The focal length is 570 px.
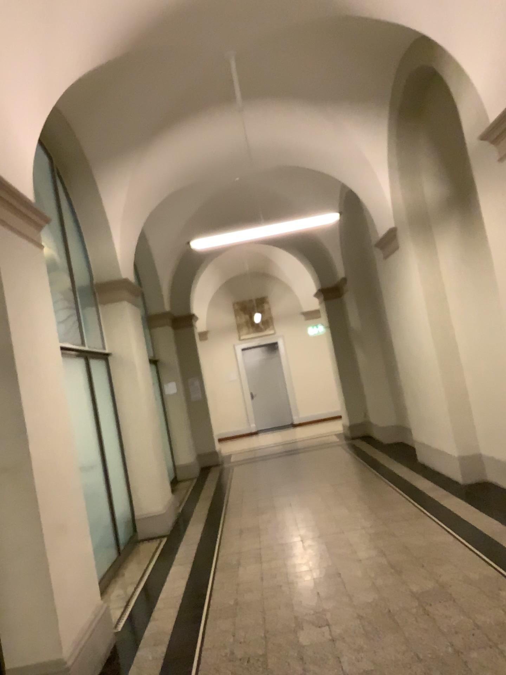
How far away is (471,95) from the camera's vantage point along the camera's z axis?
4.25 m

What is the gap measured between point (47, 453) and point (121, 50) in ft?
11.7

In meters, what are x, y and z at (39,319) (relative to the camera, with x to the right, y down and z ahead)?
(-1.30, -0.07, 3.45)

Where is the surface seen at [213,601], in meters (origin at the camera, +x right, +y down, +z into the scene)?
(-0.28, 2.00, 4.17)

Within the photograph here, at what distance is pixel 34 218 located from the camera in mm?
3662

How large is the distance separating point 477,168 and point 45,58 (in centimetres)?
330

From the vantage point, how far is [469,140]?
445cm

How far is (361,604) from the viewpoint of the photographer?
3678 mm

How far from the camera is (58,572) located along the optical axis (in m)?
3.19

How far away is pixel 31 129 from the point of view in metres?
3.79

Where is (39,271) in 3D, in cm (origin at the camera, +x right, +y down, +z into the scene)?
(-134, -37, 357)

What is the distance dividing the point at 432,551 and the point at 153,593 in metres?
2.22

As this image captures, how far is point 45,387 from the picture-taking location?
11.3 ft

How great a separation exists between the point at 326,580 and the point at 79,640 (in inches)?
70.3

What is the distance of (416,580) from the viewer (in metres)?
3.87

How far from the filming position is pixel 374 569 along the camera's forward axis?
4180 mm
